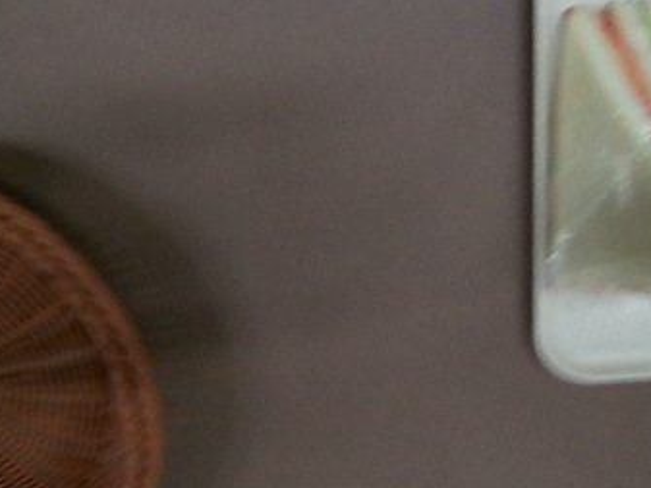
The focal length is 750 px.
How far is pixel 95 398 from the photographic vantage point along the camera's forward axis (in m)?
0.430

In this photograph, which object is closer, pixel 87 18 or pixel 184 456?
pixel 87 18

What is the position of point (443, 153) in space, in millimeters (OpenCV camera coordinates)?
(62, -48, 404)

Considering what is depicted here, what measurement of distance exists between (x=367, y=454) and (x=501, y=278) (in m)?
0.137

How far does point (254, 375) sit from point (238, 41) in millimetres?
193

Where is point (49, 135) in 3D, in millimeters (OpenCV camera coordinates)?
(-152, -59, 401)

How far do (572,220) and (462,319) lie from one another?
0.264 feet

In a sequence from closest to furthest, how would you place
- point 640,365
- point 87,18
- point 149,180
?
point 87,18, point 149,180, point 640,365

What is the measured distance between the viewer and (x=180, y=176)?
408 mm

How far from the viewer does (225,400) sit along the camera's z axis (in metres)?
0.451

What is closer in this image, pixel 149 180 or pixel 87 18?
pixel 87 18

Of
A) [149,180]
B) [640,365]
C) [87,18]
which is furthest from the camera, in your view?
[640,365]

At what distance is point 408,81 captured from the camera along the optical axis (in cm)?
39.3

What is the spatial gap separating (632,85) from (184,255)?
0.252m

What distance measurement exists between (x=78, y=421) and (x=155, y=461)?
0.217ft

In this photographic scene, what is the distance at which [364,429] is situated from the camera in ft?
1.501

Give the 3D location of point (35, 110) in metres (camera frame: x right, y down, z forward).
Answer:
(-0.158, -0.072, 0.396)

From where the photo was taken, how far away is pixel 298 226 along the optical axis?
41.7cm

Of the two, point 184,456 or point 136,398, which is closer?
point 136,398

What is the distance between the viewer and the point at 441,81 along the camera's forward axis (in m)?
0.393

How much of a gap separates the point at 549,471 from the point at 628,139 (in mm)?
205

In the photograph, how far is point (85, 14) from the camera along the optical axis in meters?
0.381

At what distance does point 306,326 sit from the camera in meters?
0.436
